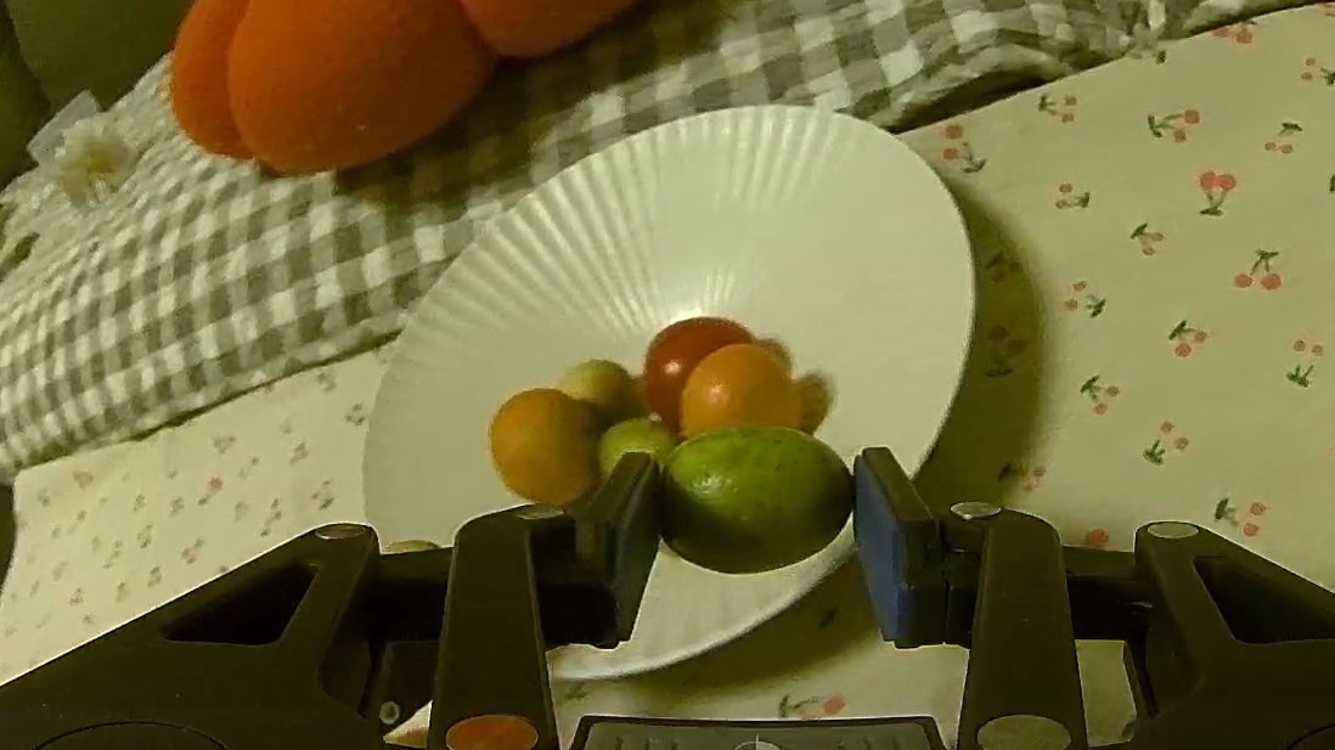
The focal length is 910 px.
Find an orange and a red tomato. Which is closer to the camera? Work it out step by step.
Orange: at (742, 388), depth ≈ 24.9 cm
Red tomato: at (681, 344), depth ≈ 28.1 cm
Comparison: 24.9 < 28.1
Closer: orange
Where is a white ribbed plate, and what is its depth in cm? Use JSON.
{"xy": [809, 229], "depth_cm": 31.0}
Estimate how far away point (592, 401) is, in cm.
29.4
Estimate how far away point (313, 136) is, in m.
0.360
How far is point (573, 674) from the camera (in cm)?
20.8
